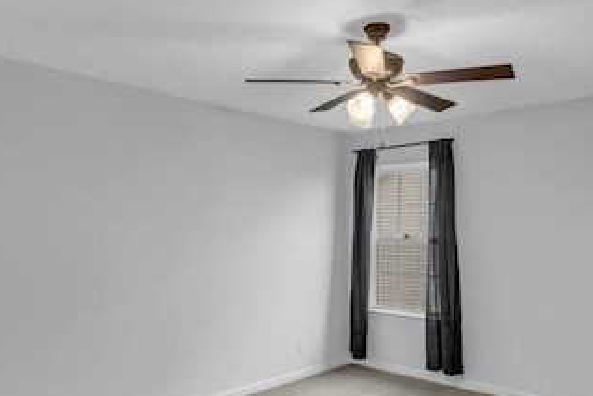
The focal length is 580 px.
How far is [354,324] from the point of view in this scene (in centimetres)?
564

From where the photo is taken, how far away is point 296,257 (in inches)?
209

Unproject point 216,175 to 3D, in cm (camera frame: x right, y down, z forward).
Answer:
(-63, -17, 464)

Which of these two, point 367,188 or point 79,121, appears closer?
point 79,121

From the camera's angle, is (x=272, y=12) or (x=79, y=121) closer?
(x=272, y=12)

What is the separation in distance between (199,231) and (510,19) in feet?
8.94

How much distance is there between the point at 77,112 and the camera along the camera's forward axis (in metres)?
3.82

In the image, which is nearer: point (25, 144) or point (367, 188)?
point (25, 144)

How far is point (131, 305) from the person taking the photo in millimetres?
4061

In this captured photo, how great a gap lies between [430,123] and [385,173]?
722mm

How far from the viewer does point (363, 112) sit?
3031 mm

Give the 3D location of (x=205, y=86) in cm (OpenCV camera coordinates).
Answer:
(-63, -77, 410)

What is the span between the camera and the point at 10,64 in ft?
11.6

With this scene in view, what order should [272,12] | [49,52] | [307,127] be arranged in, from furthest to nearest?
[307,127] → [49,52] → [272,12]

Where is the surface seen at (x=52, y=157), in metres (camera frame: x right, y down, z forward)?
(-1.52, -0.25, 3.70)

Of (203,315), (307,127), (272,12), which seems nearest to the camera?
(272,12)

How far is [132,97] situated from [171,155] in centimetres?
50

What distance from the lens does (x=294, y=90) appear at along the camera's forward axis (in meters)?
4.15

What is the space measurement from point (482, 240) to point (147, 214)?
8.98ft

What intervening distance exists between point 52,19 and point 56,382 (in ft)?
7.17

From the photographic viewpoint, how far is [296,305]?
5.28 metres

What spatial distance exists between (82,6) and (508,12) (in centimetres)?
196

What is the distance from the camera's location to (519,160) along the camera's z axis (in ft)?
15.2
